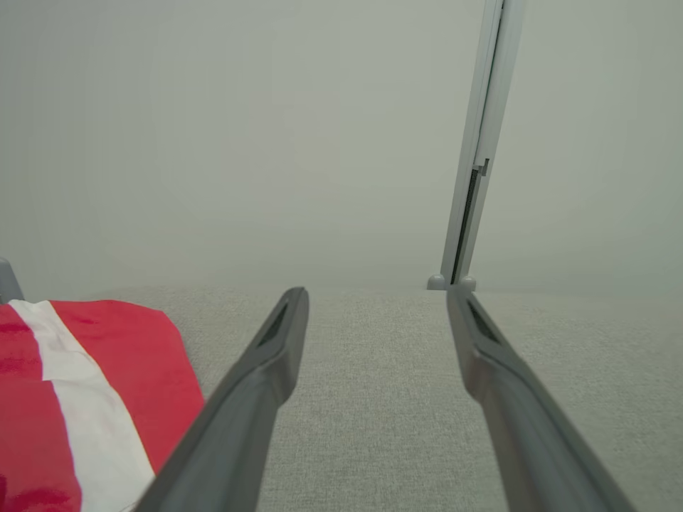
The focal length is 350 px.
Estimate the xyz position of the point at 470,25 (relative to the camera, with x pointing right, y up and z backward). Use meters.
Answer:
(0.224, 0.401, -0.591)

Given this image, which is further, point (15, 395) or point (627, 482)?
point (15, 395)

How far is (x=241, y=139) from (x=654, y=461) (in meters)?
0.726

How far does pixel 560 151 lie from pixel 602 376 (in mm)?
536

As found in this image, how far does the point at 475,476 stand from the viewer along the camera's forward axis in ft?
0.663

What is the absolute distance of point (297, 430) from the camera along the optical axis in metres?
0.240

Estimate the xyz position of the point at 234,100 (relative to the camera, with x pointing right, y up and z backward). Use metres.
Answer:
(-0.190, 0.279, -0.664)

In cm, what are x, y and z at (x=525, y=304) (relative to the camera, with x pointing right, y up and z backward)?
(23.7, -6.2, -42.1)

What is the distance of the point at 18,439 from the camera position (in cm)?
19.5

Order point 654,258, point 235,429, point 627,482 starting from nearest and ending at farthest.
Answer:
1. point 235,429
2. point 627,482
3. point 654,258

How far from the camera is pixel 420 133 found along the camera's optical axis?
2.179 ft

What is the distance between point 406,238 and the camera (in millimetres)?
747

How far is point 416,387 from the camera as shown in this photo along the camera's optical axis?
10.78 inches

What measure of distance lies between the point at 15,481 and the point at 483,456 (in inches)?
9.98

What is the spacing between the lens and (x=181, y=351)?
29.8 centimetres

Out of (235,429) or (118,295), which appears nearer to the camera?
(235,429)

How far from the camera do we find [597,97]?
61.4 centimetres

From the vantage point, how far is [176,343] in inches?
12.01

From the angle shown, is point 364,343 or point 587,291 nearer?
point 364,343

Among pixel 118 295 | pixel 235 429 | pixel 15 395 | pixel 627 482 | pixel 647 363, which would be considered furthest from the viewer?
pixel 118 295

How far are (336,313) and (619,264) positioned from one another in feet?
2.439

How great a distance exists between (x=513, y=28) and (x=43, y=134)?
880 mm

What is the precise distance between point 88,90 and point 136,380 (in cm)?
63.6
